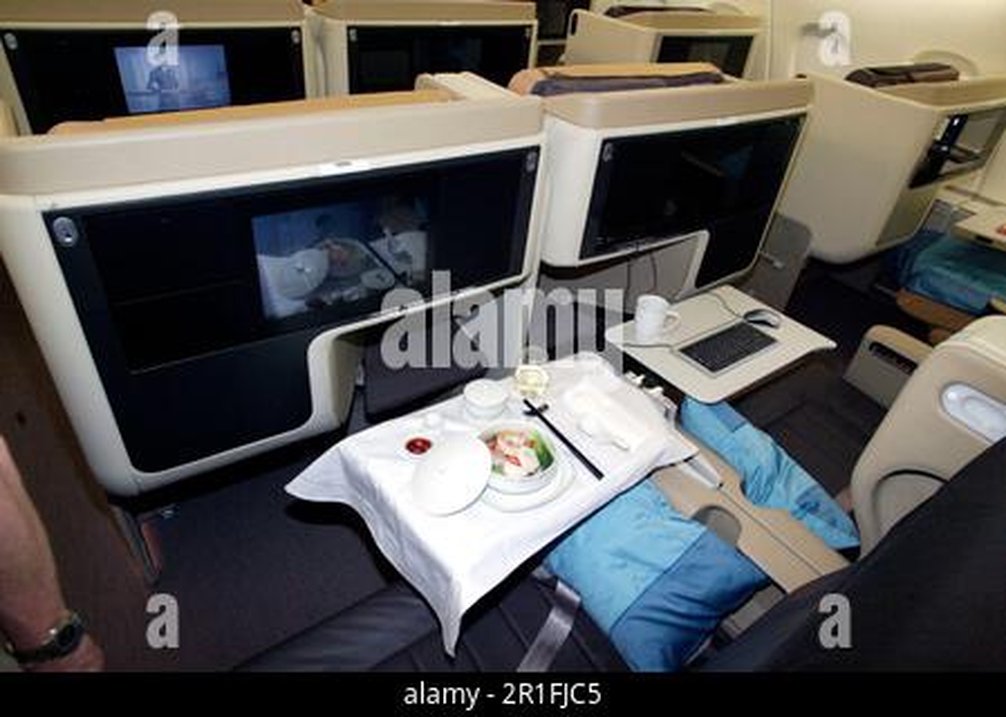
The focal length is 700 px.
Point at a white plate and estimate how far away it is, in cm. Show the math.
Position in the image: (532, 498)
Opposite edges: (491, 507), (574, 476)
Apparent size = √((574 − 491)² + (507 − 476)²) = 89 px
Actual size ≈ 14.2 cm
Distance = focal length × actual size / apparent size = 700 × 14.2 / 89 = 111.7 cm
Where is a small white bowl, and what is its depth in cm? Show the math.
Position in the image: (523, 480)
Opposite edges: (511, 422), (532, 491)
Apparent size = √((532 − 511)² + (491 − 422)²) = 72 px
Actual size ≈ 11.8 cm
Distance = focal length × actual size / apparent size = 700 × 11.8 / 72 = 114.7 cm
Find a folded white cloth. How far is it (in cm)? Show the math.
Position in the image: (485, 525)
Opposite edges: (292, 494), (686, 440)
Apparent size = √((686 − 292)² + (494 − 440)²) = 398 px
Actual size ≈ 65.0 cm
Distance = focal length × actual size / apparent size = 700 × 65.0 / 398 = 114.3 cm
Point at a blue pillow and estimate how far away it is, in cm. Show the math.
Position in the image: (653, 579)
Opposite edges: (572, 534), (724, 617)
Apparent size = √((724 − 572)² + (617 − 534)²) = 173 px
Actual size ≈ 29.1 cm
Distance = focal length × actual size / apparent size = 700 × 29.1 / 173 = 117.7 cm
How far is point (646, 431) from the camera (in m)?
1.298
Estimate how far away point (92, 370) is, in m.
1.127
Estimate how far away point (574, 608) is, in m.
1.202
